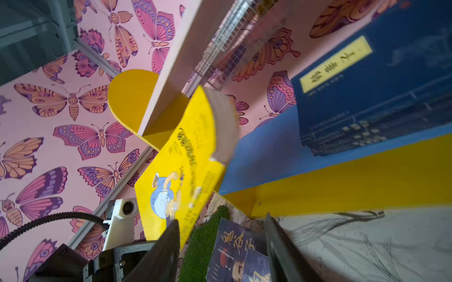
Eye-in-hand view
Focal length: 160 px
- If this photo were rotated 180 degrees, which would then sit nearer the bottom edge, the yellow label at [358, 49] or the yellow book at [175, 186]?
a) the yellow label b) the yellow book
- a)
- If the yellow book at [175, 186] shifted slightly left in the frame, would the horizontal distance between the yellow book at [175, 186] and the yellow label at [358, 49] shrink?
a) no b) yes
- a)
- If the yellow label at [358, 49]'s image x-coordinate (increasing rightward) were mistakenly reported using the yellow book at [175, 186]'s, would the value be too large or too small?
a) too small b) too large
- a)
